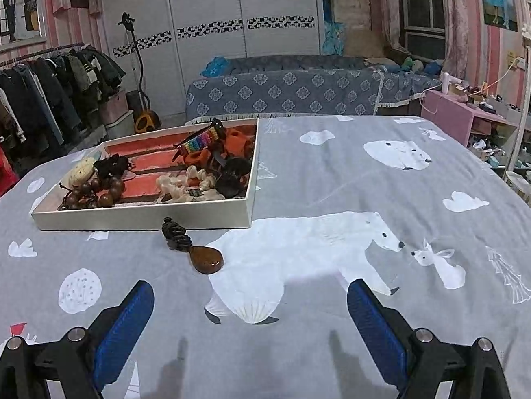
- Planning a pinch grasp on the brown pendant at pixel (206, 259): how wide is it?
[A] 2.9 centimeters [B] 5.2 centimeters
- A
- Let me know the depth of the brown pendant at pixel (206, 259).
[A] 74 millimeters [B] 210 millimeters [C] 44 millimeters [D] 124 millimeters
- B
